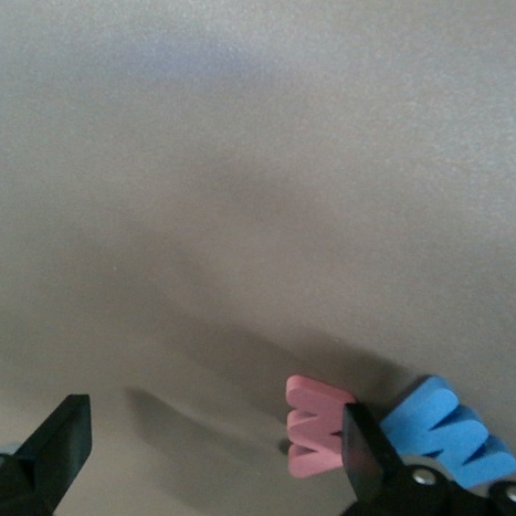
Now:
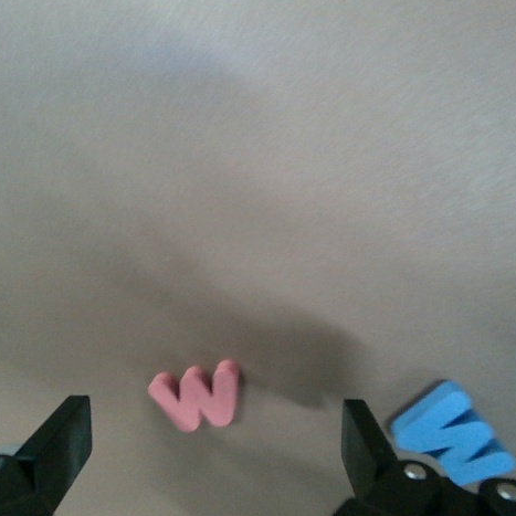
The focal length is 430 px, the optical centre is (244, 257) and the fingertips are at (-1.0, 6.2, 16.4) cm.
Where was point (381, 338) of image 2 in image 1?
[372, 340]
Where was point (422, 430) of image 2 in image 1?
[411, 431]
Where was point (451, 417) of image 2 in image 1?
[440, 416]
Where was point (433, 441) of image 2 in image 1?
[424, 443]
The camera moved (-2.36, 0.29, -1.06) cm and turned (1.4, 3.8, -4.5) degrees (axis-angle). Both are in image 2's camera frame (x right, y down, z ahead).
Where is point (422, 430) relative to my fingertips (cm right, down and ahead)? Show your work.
In image 1: (411, 431)
Lens distortion: small
Corrected for the turn = (411, 431) rotated by (-1.4, -3.8, 4.5) degrees = (366, 451)
Shift in x = 366 - 422 = -56 px
Pixels from centre = 366 - 244 = 122 px
Depth = (focal length · move right - pixels from centre · move ahead) / shift = (430 · (-2.36) - 122 · (-1.06)) / (-56) = (-1014.8 - (-129.32)) / (-56) = -885.48 / (-56) = 15.8 cm
Right of the camera = (x - centre x) · depth / focal length = (422 - 244) · 15.8 / 430 = 6.5 cm
Down from the camera = (y - centre y) · depth / focal length = (430 - 257) · 15.8 / 430 = 6.4 cm
From the fingertips = (right, down, depth) - fingertips = (6.5, 6.4, 15.8) - (-1.0, 6.2, 16.4) = (7.5, 0.2, -0.6) cm
Would the fingertips close on that exact spot? no
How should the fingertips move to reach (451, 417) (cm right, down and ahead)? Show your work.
In image 1: (440, 416)
Lens distortion: small
Corrected for the turn = (440, 416) rotated by (-1.4, -3.8, 4.5) degrees = (395, 437)
Shift in x = 395 - 451 = -56 px
Pixels from centre = 395 - 244 = 151 px
Depth = (focal length · move right - pixels from centre · move ahead) / shift = (430 · (-2.36) - 151 · (-1.06)) / (-56) = (-1014.8 - (-160.06)) / (-56) = -854.74 / (-56) = 15.3 cm
Right of the camera = (x - centre x) · depth / focal length = (451 - 244) · 15.3 / 430 = 7.4 cm
Down from the camera = (y - centre y) · depth / focal length = (417 - 257) · 15.3 / 430 = 5.7 cm
From the fingertips = (right, down, depth) - fingertips = (7.4, 5.7, 15.3) - (-1.0, 6.2, 16.4) = (8.4, -0.5, -1.1) cm
Would the fingertips close on that exact spot? no
